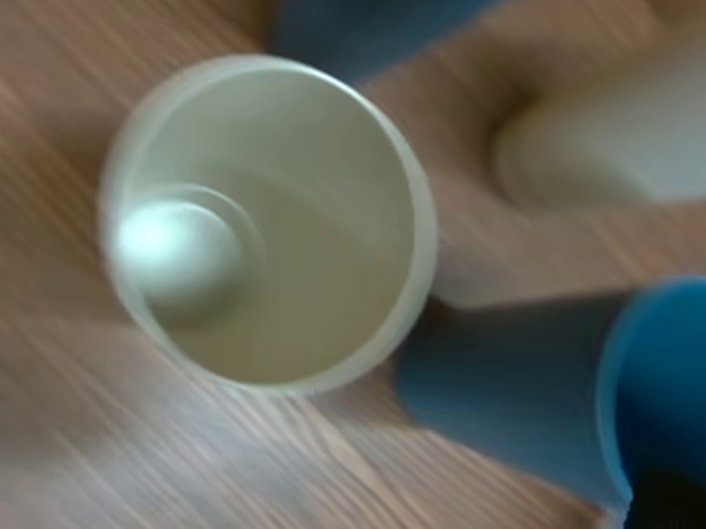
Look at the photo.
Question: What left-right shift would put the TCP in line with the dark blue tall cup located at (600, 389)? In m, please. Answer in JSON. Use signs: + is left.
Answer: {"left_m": -0.093}

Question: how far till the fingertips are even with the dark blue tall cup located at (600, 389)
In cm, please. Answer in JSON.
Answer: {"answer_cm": 10.0}

